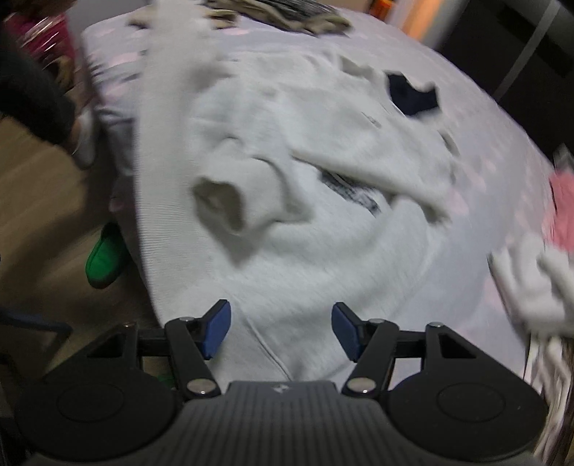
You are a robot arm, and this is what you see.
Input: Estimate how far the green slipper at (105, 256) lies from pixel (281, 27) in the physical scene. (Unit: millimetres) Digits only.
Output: 826
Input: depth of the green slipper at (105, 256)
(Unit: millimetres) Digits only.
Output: 607
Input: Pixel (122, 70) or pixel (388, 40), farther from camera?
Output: pixel (388, 40)
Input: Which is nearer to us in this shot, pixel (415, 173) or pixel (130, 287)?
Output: pixel (415, 173)
